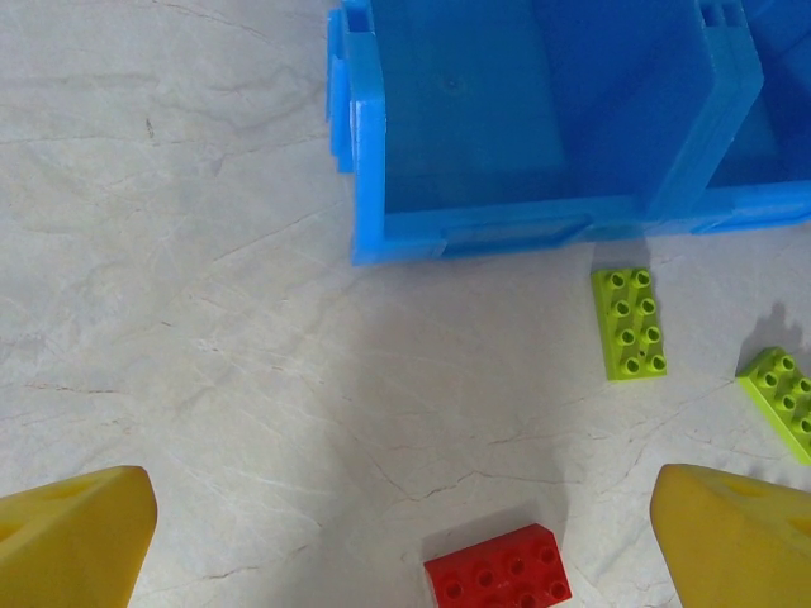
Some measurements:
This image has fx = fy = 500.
**Should the TCP slide left or right to align with the green lego near (x=624, y=291)? Use a full sentence.**
To bring the tool in line with the green lego near (x=624, y=291), nudge it right.

**The blue bin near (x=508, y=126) — depth? [centimetres] Use a full sentence.**
The image puts the blue bin at a depth of 29.9 centimeters.

**Estimate the vertical offset, in the gripper's own frame, from the end-effector axis to the red lego near (x=511, y=570). [centimetres] Use a full sentence.**
In the gripper's frame, the red lego near (x=511, y=570) sits relative to its pointing line, up or down, at 14.1 centimeters down.

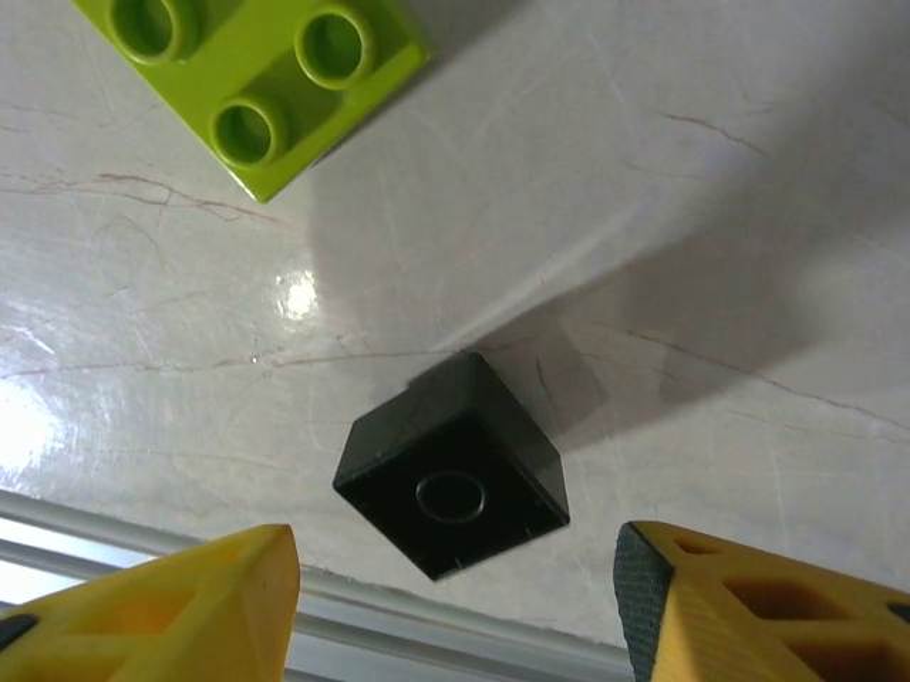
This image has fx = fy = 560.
**Should the TCP slide left or right to align with the lime-green lego? Use a full sentence.**
To bring the tool in line with the lime-green lego, nudge it left.

**The lime-green lego — depth? [centimetres] Use a full sentence.**
The image puts the lime-green lego at a depth of 7.1 centimeters.

**Estimate the vertical offset, in the gripper's own frame, from the end-effector axis to the lime-green lego. [centimetres] Use a full sentence.**
In the gripper's frame, the lime-green lego sits relative to its pointing line, up or down, at 7.1 centimeters up.

